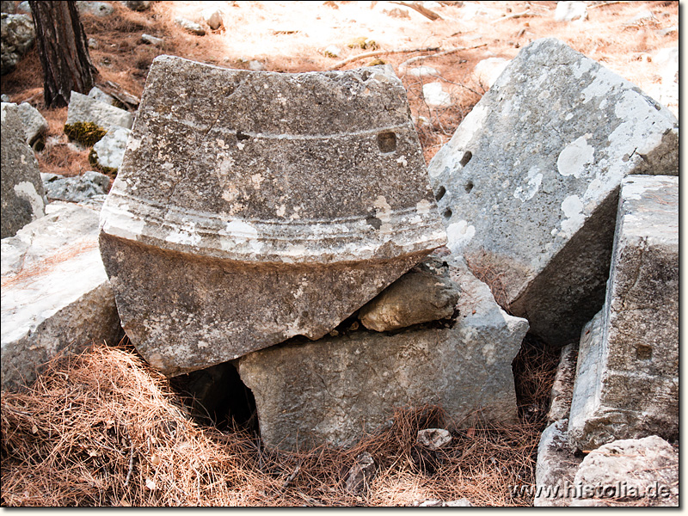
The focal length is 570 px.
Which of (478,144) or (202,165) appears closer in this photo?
(202,165)

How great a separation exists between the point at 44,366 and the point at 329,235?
1212 mm

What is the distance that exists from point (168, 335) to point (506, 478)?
1.47 m

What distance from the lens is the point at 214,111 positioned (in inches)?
85.6

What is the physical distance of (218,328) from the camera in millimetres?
2301

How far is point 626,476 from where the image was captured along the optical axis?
188 centimetres

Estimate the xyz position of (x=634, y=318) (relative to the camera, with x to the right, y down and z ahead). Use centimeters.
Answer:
(106, 22, 209)

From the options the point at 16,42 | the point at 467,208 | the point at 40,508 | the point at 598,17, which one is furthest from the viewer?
the point at 598,17

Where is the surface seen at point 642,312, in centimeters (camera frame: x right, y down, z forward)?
(108, 20, 208)

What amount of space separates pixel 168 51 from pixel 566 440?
20.9 feet

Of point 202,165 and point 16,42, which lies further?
point 16,42

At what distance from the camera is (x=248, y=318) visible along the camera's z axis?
2.29 meters

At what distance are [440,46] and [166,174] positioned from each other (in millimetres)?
5771

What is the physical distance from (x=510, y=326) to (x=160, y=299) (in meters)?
1.47

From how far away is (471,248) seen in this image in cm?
310

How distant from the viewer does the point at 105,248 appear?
221 centimetres

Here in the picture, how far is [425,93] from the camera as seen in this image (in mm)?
5469

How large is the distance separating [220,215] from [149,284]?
1.34 feet

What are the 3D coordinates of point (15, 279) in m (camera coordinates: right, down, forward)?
(-1.42, 0.09, 2.49)

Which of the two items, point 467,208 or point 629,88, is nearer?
point 629,88

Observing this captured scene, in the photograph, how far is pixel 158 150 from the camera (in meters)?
2.15

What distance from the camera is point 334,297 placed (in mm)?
2295

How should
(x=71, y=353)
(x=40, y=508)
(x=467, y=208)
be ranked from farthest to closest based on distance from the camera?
(x=467, y=208), (x=71, y=353), (x=40, y=508)
